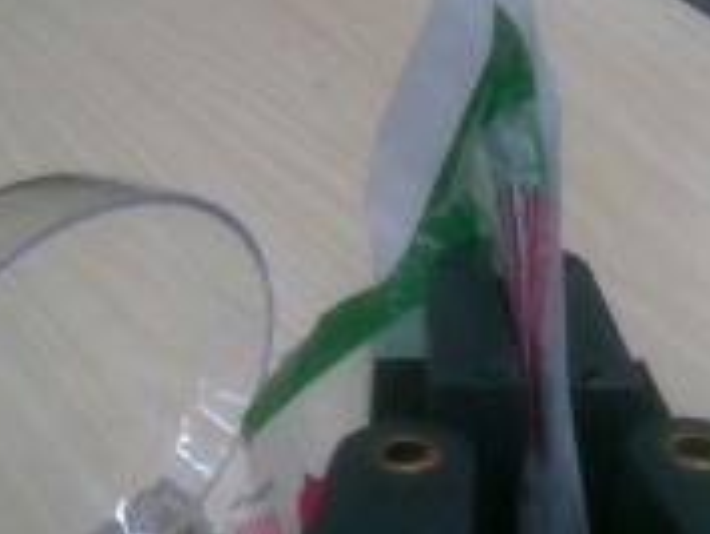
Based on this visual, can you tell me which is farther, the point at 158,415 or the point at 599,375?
the point at 158,415

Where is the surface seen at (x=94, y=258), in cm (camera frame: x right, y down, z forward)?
(-10.0, -0.3, 34.6)

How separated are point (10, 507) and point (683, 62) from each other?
1.197 ft

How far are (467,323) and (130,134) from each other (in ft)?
1.063

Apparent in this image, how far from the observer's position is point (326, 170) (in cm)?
37.9

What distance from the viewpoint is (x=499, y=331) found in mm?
88

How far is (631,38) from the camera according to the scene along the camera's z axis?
0.444m

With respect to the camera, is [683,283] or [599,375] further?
[683,283]

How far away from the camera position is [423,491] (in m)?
0.066

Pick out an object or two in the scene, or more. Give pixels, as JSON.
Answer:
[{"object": "clear cup", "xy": [50, 387]}]

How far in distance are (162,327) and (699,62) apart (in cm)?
30.0

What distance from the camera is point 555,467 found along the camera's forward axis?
7.8cm

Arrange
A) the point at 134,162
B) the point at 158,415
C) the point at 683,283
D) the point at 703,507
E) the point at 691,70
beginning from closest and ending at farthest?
the point at 703,507 → the point at 158,415 → the point at 683,283 → the point at 134,162 → the point at 691,70

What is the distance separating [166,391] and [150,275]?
2.06 inches

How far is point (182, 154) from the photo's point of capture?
0.381m

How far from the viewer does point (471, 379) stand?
0.080 metres

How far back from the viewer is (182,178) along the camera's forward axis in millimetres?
373

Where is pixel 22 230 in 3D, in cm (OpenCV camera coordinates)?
(-4.6, -0.5, 12.5)
